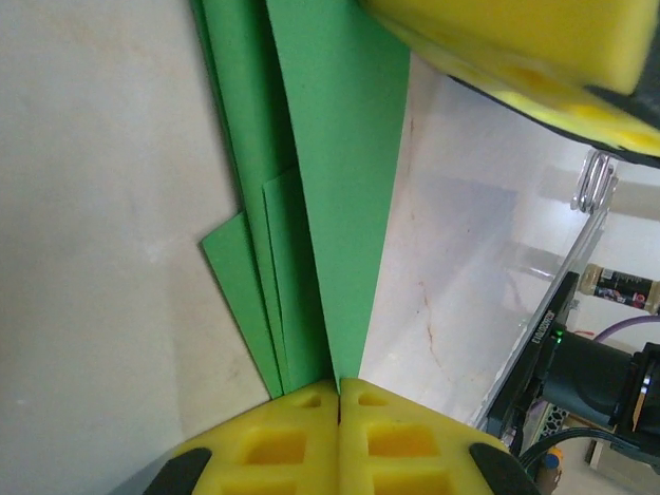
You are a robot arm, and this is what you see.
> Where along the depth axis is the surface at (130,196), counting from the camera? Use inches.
1.9
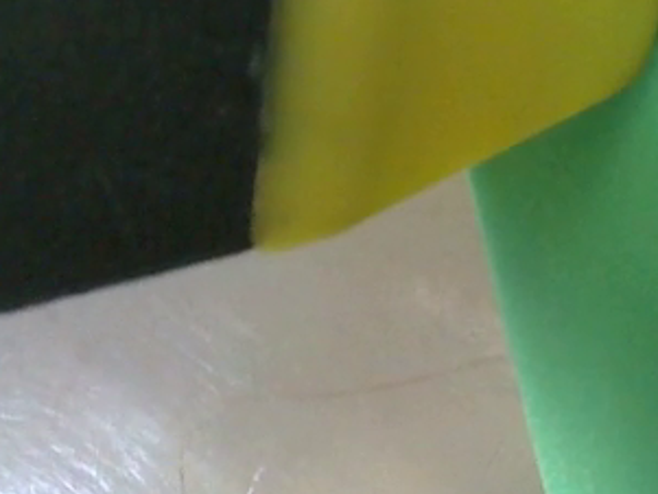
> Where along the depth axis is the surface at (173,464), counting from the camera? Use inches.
4.8
